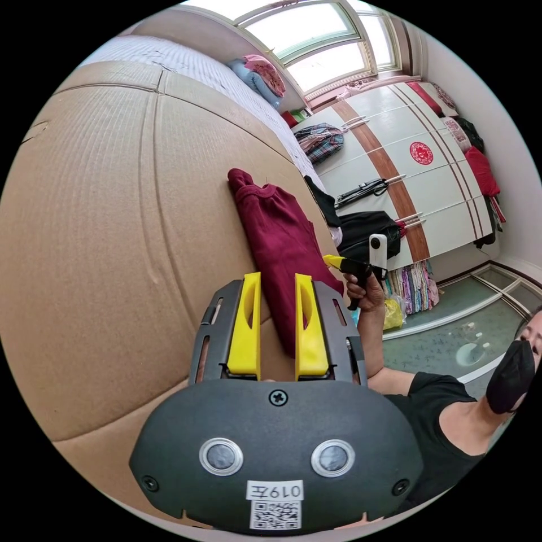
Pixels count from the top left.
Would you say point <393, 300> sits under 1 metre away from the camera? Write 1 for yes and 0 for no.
0
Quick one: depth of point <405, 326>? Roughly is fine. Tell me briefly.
Roughly 2.1 metres.
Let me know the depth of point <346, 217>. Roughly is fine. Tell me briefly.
2.4 metres from the camera.
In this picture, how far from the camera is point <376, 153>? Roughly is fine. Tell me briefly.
It's 2.0 metres away.
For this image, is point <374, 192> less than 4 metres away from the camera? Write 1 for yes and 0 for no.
1
